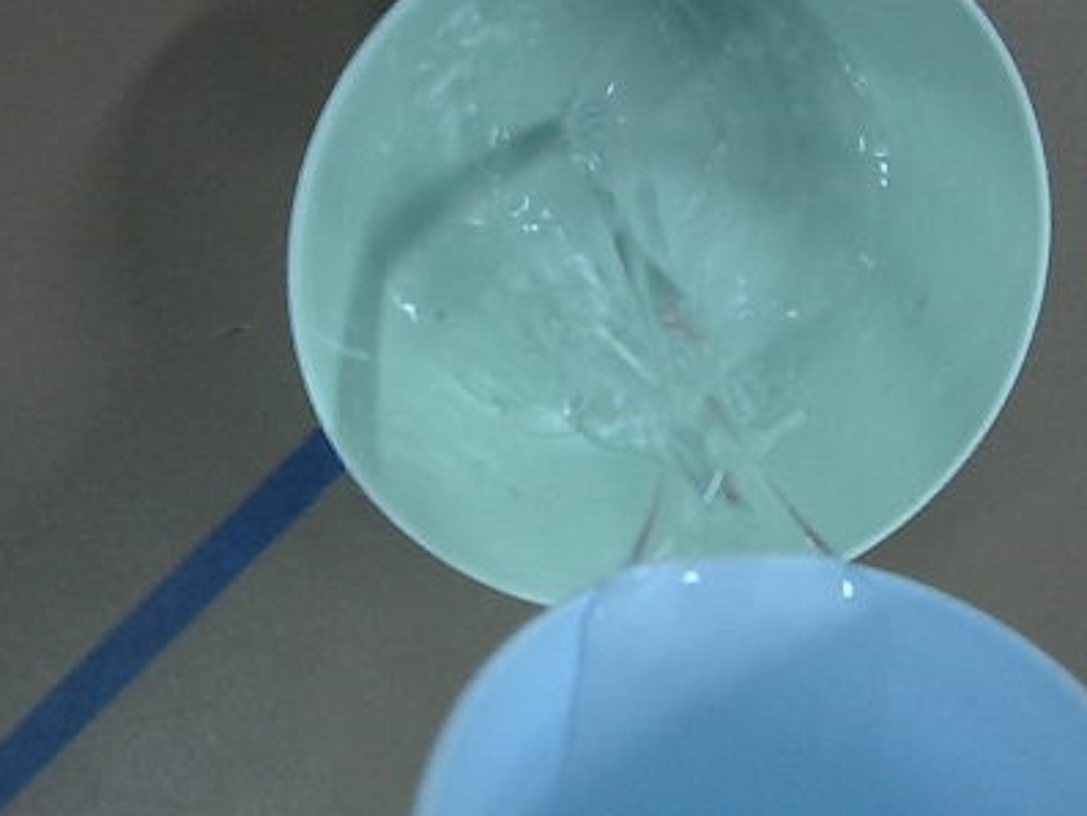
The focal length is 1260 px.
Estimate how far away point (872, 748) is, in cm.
17.0
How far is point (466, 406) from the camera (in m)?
0.231
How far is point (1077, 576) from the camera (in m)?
0.282
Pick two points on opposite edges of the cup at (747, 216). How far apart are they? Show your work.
True size: about 11.8 cm
Endpoints: (288, 286), (1041, 172)
Size in the image = sqrt((1041 - 288)^2 + (286 - 172)^2) = 762 px
